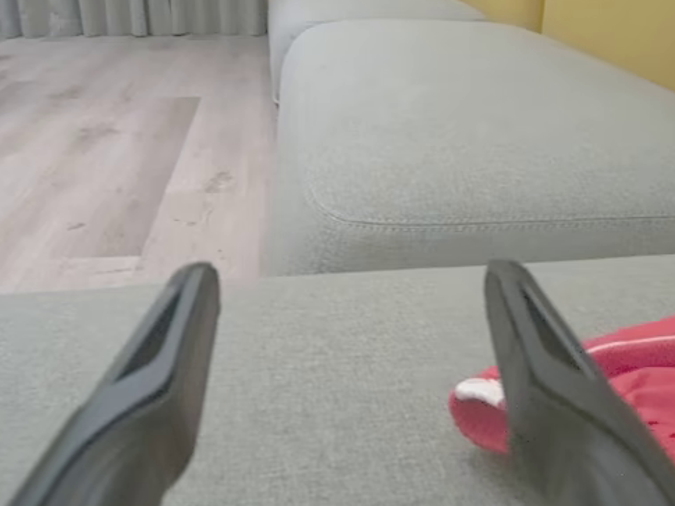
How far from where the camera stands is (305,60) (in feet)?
3.863

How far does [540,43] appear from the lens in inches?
49.60

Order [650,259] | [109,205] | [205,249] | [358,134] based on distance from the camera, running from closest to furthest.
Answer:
1. [650,259]
2. [358,134]
3. [205,249]
4. [109,205]

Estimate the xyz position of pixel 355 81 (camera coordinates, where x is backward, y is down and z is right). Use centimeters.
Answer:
(-92.4, -23.6, 2.6)

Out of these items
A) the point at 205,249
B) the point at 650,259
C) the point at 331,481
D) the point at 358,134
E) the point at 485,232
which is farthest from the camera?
the point at 205,249

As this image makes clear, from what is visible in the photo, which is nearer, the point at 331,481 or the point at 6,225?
the point at 331,481

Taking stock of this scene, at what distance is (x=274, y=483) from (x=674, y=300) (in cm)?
23.9

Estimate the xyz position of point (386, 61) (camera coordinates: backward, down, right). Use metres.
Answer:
(-1.028, -0.293, 0.075)

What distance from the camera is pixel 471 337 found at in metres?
0.323

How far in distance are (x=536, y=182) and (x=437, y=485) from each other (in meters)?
0.421

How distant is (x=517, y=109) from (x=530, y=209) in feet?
0.723

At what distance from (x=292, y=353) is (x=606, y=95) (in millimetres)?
706

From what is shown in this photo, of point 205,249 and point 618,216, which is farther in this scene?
point 205,249

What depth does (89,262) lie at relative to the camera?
1210 millimetres

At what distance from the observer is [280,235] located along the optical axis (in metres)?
0.653

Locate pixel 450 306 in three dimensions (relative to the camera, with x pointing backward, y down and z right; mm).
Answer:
(-354, 28, 59)

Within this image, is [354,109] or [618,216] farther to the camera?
[354,109]

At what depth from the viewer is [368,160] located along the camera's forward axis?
0.647 metres

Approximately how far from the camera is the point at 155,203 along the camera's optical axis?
1.459 m

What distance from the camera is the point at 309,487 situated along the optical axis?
0.774 feet

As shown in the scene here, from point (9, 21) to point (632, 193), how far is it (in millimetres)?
3527

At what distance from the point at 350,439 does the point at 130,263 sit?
3.353 ft

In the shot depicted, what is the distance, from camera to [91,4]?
11.034 feet
